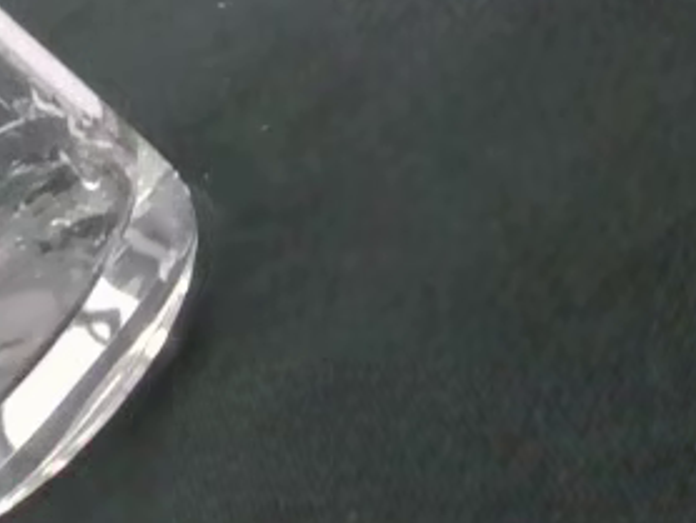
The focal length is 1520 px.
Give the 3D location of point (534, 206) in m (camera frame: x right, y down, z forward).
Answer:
(0.021, -0.006, 0.170)

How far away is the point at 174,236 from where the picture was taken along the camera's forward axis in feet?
0.685

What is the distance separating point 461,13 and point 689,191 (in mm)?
66

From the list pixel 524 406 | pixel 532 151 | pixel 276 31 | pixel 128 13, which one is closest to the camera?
pixel 524 406

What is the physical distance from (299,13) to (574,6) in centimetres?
6.4

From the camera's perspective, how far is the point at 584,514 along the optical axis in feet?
0.444

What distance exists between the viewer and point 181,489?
0.177 m

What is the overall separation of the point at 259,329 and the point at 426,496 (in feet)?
0.150

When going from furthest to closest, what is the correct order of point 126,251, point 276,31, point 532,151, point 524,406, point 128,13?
point 128,13 > point 276,31 > point 126,251 > point 532,151 > point 524,406

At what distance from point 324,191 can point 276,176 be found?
14mm

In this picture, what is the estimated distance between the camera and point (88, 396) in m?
0.196

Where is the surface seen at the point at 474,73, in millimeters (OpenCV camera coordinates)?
(16, -25, 198)

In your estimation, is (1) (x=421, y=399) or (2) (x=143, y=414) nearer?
(1) (x=421, y=399)

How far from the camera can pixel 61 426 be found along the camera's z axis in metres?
0.196

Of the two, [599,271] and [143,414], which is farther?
[143,414]

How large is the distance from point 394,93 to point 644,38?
0.136 feet

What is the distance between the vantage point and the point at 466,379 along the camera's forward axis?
158mm

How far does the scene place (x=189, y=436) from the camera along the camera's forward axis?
18.3 centimetres

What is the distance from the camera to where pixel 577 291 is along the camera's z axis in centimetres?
15.6

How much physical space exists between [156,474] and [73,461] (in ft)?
0.057

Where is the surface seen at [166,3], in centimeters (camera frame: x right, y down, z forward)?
(-3.3, -4.8, 28.4)

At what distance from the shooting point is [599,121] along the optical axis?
6.83 inches

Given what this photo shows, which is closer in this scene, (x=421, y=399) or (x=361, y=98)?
(x=421, y=399)
